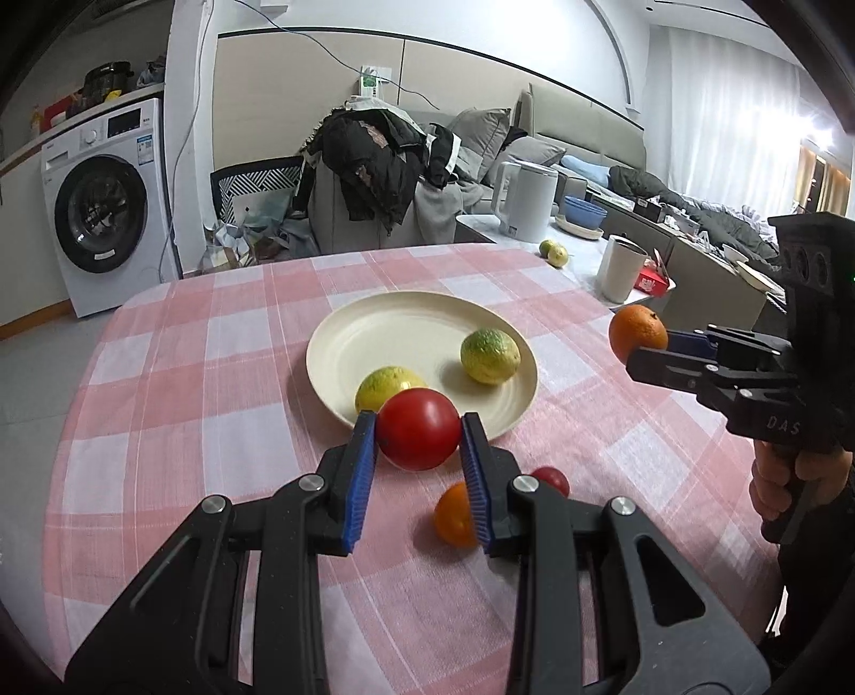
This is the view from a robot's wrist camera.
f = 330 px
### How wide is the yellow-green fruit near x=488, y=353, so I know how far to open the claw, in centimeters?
5 centimeters

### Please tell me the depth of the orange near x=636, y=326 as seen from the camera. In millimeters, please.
154 millimeters

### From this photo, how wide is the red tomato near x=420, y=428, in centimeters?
3 centimeters

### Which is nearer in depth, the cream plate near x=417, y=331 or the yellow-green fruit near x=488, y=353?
the yellow-green fruit

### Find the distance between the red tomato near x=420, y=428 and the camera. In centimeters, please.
11 centimeters

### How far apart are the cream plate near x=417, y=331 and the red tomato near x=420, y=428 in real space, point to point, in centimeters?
23 centimeters

